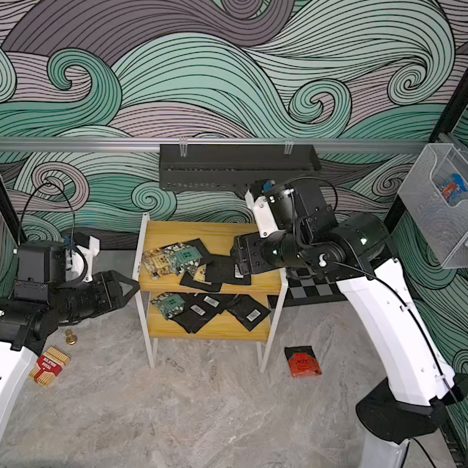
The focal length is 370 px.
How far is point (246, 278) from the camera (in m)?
0.718
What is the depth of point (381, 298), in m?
0.431
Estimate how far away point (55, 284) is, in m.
0.533
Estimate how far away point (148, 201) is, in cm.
114.3
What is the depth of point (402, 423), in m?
0.466
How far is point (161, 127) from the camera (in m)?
0.965
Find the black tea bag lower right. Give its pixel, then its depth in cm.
(249, 312), 87.5 cm
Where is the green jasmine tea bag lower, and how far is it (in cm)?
(170, 304), 88.6 cm
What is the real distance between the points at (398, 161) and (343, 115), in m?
0.240
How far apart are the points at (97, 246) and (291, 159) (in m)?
0.604
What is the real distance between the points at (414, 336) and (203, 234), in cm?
46.6
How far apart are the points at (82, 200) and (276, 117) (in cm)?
61.0
